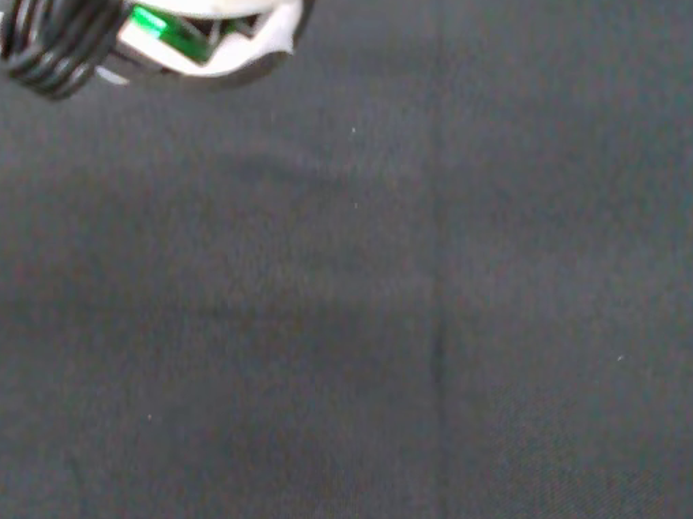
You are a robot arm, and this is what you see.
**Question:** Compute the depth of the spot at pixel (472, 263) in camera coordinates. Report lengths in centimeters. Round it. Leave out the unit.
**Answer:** 24

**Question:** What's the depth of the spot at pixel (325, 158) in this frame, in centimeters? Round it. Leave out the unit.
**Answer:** 26

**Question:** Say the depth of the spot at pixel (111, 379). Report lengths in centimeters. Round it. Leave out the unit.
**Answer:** 22

